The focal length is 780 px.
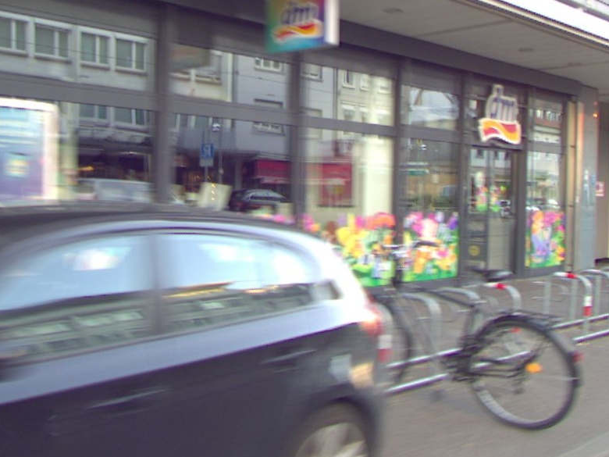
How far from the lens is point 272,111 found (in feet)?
29.0

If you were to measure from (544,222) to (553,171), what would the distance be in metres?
1.41

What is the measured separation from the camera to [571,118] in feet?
49.6

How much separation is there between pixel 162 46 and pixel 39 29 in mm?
1370

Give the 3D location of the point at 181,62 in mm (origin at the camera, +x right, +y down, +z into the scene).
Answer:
(-1526, -1979, 9435)

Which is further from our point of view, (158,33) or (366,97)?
(366,97)

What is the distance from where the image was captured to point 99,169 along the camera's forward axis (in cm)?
1425

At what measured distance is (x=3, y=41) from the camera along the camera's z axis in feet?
27.0

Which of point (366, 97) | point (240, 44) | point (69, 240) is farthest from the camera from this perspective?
point (366, 97)

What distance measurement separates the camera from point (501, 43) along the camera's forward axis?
1159 centimetres

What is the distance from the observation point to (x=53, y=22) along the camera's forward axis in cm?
739

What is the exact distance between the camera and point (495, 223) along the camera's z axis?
14400mm

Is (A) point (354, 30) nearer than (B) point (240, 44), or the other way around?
(B) point (240, 44)

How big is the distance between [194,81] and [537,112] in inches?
327

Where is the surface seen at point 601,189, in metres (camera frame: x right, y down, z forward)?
(6.34, -0.85, 18.40)

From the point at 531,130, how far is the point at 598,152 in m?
1.35

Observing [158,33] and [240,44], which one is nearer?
[158,33]

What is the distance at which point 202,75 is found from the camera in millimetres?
9685

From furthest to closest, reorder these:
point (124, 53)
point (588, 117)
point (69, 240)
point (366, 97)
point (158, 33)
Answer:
point (588, 117)
point (366, 97)
point (124, 53)
point (158, 33)
point (69, 240)

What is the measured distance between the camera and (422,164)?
17.3 meters

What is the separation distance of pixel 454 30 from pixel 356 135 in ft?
6.03

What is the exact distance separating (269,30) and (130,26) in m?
1.57

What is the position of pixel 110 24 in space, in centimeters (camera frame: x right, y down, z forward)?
(-183, -186, 707)
